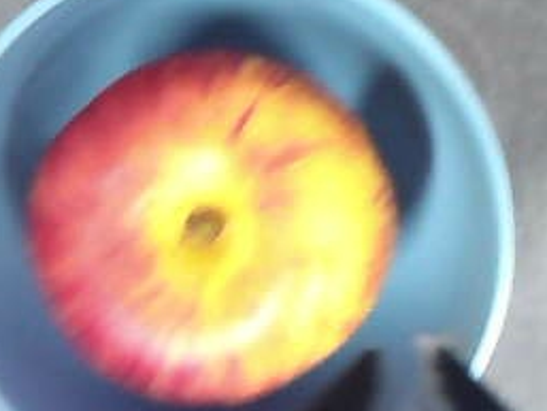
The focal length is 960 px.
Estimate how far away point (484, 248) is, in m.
0.20
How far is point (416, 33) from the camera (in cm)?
18.8
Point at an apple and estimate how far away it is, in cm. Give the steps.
Pixel: (213, 205)
Opposite edges: (51, 306), (373, 145)
Span in the image = √((373 − 51)² + (306 − 145)²) = 360 px
Physical span ≈ 7.1 cm
Distance = focal length × physical span / span in the image = 960 × 7.1 / 360 = 18.9 cm
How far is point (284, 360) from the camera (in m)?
0.19
